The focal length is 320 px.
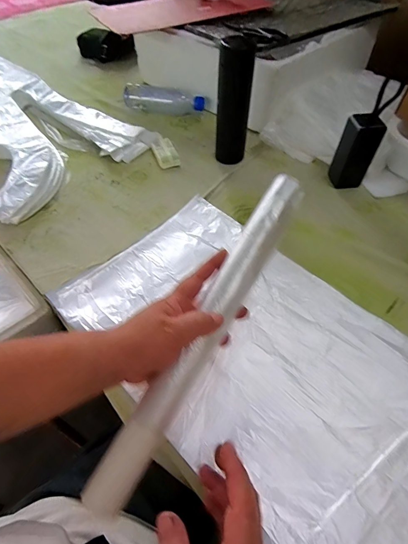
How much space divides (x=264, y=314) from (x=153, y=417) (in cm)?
21.5

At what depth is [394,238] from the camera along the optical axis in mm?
566

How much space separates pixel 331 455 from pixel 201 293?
0.750ft

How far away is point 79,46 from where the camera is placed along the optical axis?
3.524 feet

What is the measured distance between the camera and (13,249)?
22.50 inches

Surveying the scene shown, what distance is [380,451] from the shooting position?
355mm

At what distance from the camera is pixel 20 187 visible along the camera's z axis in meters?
0.606

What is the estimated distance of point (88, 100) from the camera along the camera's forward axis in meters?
0.895

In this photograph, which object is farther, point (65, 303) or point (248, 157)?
point (248, 157)

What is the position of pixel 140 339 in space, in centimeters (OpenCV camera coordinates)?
(-6.0, 6.4, 30.2)

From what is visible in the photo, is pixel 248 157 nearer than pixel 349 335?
No

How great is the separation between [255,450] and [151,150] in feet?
2.046

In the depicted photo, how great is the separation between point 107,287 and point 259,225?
0.262m

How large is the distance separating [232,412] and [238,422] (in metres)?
0.013

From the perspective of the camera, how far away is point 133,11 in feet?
2.848

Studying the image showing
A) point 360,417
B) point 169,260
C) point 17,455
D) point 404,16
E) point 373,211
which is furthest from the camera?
point 404,16

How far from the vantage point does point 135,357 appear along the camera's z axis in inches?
11.85

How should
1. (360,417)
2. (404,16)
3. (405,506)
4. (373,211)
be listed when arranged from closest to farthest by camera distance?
(405,506)
(360,417)
(373,211)
(404,16)

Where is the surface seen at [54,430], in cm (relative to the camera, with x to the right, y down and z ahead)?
(-33.1, 35.1, 71.9)

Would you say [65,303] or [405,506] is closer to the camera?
[405,506]

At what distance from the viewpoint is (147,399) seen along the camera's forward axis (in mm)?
312

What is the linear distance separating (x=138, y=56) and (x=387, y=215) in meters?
0.803

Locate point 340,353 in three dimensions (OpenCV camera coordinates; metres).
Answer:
(0.180, 0.107, 0.424)
